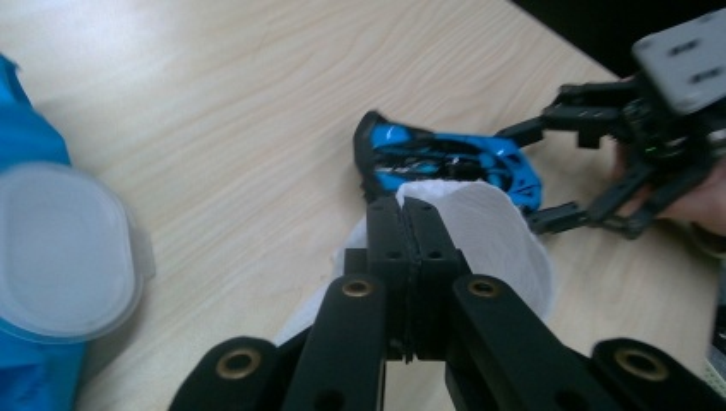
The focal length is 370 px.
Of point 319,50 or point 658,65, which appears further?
point 319,50

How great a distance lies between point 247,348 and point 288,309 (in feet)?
0.501

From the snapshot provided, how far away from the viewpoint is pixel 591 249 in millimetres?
287

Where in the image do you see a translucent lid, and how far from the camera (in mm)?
(60, 257), 164 mm

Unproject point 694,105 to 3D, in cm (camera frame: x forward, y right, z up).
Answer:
(18.9, 17.0, 5.2)

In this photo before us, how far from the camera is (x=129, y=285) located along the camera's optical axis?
180 mm

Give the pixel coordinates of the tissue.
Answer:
(500, 233)

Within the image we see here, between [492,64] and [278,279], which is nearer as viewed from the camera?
[278,279]

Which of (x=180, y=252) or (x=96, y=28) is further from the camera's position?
(x=96, y=28)

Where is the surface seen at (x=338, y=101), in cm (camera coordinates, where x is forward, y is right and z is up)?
(29.4, -2.0, 8.2)

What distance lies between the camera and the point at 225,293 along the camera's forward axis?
0.203m

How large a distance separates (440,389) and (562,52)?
39.7 cm

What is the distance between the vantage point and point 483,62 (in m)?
0.372

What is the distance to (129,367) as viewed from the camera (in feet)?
0.575

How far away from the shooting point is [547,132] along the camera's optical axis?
34.3cm

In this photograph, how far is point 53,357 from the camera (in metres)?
0.142

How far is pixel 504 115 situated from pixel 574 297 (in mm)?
168

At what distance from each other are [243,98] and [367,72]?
10.9 centimetres

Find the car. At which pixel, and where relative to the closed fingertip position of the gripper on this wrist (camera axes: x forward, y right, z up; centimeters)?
(454, 158), offset (13.8, 5.2, 4.0)

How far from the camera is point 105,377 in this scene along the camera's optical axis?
17.1 cm
